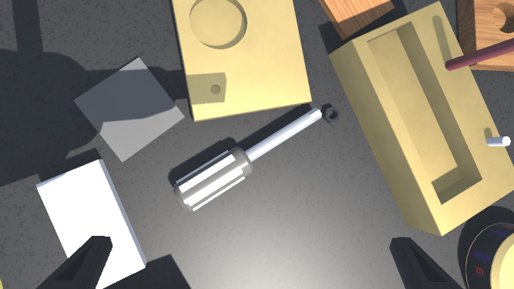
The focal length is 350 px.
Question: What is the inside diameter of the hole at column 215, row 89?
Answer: 8 mm

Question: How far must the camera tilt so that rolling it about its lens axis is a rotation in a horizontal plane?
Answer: 13 deg

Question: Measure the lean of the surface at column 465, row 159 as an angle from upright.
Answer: 0 deg

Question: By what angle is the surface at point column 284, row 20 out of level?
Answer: 0 deg

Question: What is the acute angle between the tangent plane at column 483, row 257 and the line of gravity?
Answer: 0 deg

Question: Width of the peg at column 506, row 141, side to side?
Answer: 7 mm

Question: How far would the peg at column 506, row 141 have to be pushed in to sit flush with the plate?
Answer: 15 mm

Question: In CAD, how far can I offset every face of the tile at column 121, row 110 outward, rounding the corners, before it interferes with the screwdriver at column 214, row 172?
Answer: 36 mm

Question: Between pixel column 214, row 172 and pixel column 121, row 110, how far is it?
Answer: 85 mm

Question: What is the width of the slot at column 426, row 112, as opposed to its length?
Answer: 44 mm

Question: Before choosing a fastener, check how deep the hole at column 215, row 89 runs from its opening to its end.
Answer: 4 mm

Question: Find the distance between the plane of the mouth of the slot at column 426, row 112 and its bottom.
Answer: 21 mm

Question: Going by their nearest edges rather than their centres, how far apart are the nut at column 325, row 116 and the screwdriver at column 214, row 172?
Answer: 7 mm

